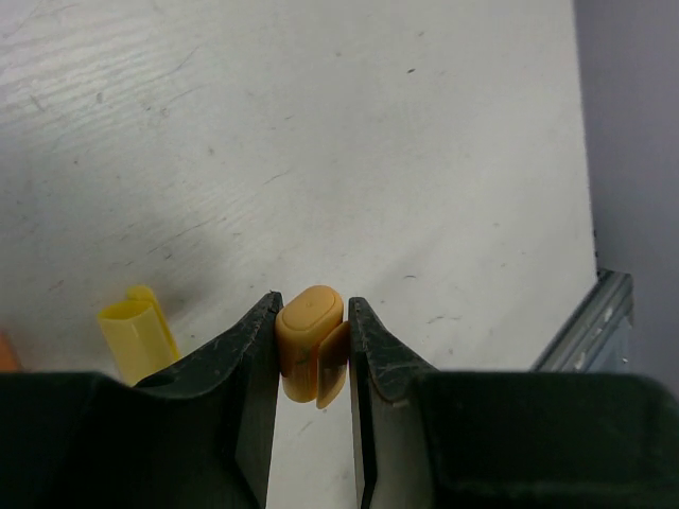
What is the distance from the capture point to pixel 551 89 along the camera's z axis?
326mm

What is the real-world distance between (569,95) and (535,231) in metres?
0.12

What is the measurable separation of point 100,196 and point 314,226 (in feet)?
0.32

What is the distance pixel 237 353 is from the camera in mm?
91

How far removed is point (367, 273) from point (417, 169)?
70 millimetres

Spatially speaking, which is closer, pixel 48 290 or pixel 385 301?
pixel 48 290

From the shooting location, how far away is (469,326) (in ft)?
1.05

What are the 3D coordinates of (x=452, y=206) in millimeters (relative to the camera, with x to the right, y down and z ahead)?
(81, -35, 279)

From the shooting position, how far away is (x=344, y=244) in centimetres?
22.9

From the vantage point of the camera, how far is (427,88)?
0.800 feet

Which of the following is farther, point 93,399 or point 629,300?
point 629,300

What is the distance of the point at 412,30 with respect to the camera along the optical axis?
0.23 metres

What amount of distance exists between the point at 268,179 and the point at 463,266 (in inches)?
6.60

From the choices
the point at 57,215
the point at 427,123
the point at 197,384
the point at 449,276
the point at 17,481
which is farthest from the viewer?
the point at 449,276

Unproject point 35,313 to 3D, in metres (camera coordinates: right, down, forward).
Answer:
(-0.107, 0.020, 0.148)

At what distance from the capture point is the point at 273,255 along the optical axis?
203mm

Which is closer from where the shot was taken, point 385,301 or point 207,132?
point 207,132

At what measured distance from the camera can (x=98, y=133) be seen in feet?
0.49

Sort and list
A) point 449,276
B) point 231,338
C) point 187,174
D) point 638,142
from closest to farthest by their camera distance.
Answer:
1. point 231,338
2. point 187,174
3. point 449,276
4. point 638,142

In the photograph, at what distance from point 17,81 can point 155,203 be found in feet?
0.19

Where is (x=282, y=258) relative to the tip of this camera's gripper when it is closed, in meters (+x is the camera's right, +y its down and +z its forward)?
(-0.019, -0.017, 0.057)

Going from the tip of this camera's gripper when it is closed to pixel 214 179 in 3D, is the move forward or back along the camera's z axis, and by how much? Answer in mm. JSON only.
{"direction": "forward", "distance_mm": 29}

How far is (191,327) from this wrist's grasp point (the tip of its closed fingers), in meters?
0.07

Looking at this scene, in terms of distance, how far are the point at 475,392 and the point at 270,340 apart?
8.5 centimetres

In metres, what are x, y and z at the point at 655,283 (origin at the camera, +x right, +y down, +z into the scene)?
(0.375, 0.029, 0.477)

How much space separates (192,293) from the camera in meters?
0.18

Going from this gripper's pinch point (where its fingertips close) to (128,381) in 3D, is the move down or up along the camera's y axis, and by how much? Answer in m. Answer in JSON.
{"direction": "down", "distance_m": 0.032}
